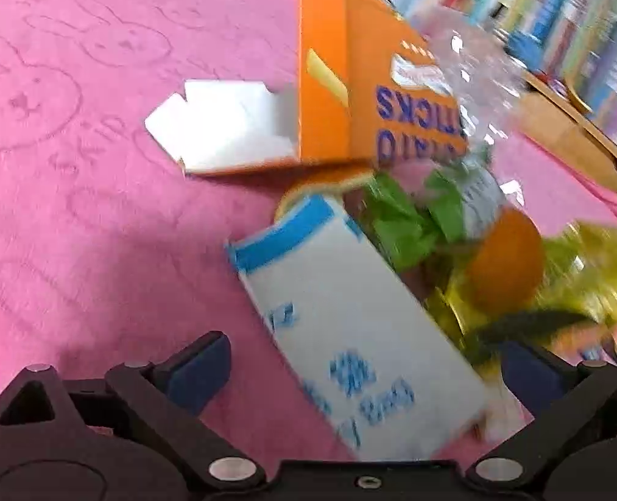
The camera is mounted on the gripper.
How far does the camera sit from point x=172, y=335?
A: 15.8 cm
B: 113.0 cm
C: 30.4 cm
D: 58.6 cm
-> A
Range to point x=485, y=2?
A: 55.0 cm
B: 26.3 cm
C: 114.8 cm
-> A
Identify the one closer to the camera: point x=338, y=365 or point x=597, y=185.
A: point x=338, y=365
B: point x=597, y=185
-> A
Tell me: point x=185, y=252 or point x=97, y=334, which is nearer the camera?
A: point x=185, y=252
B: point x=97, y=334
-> B
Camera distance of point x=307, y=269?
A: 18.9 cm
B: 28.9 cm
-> A
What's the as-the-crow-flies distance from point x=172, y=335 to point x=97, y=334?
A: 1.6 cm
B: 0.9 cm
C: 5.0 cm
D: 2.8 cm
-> D
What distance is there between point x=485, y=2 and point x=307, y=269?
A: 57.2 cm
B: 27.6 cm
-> A
